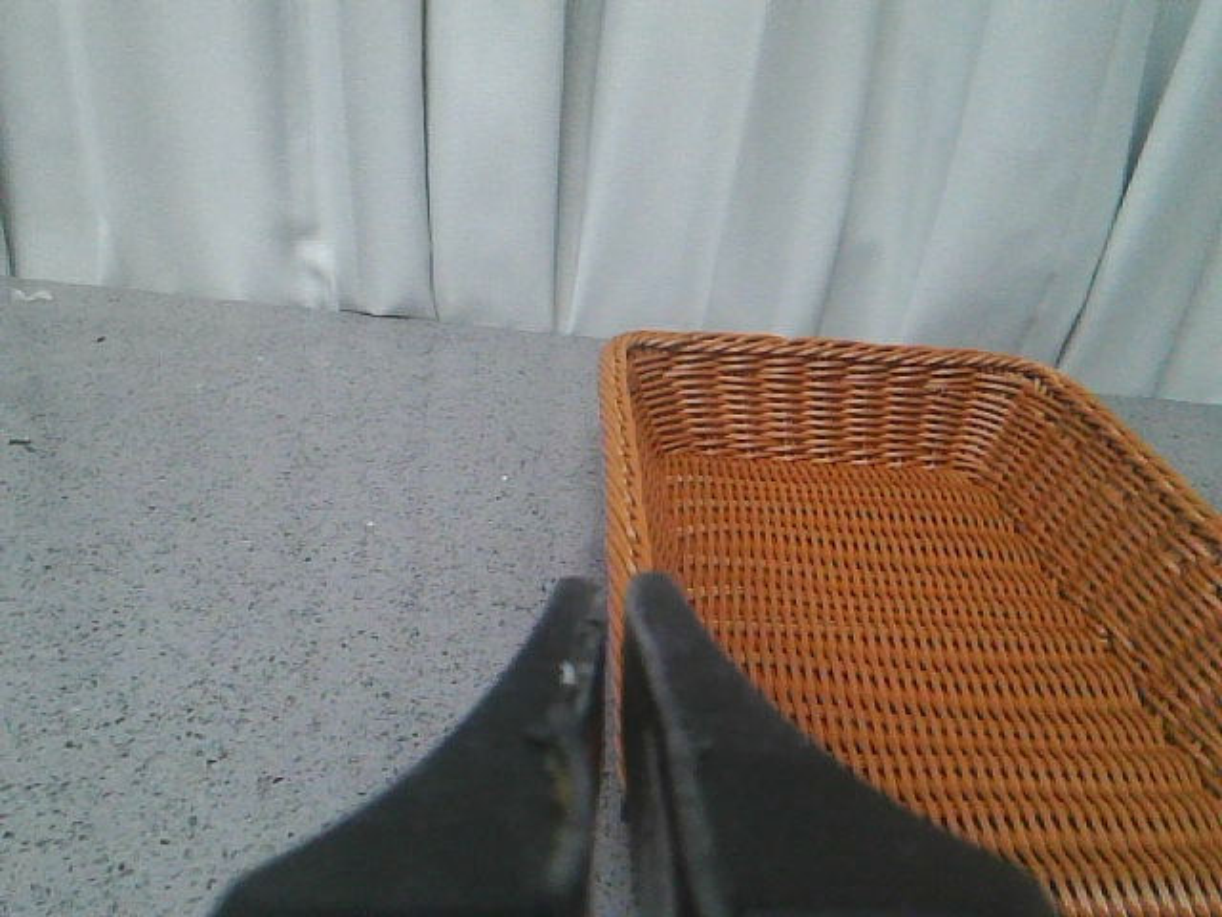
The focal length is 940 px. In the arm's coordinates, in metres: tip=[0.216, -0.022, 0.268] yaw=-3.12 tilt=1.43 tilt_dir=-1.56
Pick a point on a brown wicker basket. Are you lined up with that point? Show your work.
Brown wicker basket: pixel (957, 572)
Going straight down, the gripper lands: below the picture
Error right in the picture ≈ 0.176 m
Error up in the picture ≈ 0.241 m
Picture right, in the arm's axes = (cos(yaw), sin(yaw)) = (cos(-3.12), sin(-3.12)) = (-1.000, -0.022)
Picture up, in the arm's axes = (-sin(yaw), cos(yaw)) = (0.022, -1.000)
Move = error right * picture right + error up * picture up = 0.176 * (-1.000, -0.022) + 0.241 * (0.022, -1.000) = (-0.171, -0.245) m
Target = tip + move = (0.216, -0.022) + (-0.171, -0.245) = (0.045, -0.267) m
Length of the move = sqrt((-0.171)^2 + (-0.245)^2) = 0.299 m
Lined up (within 0.02 m)? 0.299 >= 0.02, so no
